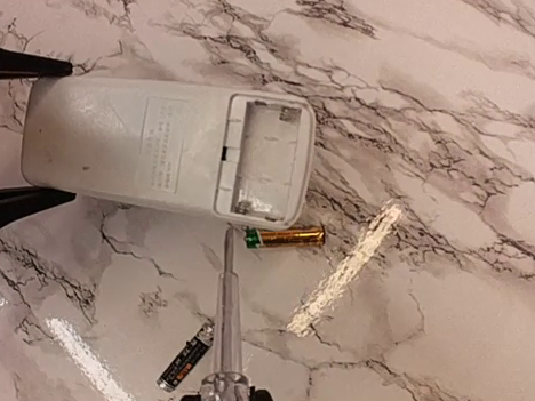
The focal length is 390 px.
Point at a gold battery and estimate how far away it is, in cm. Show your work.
Location: (308, 237)
Edges: (246, 238), (325, 237)
Apparent size = √((325 − 246)² + (238 − 237)²) = 79 px
Physical size ≈ 4.2 cm
Depth = focal length × physical size / apparent size = 390 × 4.2 / 79 = 20.7 cm
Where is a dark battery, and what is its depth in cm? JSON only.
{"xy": [191, 355], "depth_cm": 19.7}
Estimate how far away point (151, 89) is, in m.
0.155
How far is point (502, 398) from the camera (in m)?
0.160
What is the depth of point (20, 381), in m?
0.209
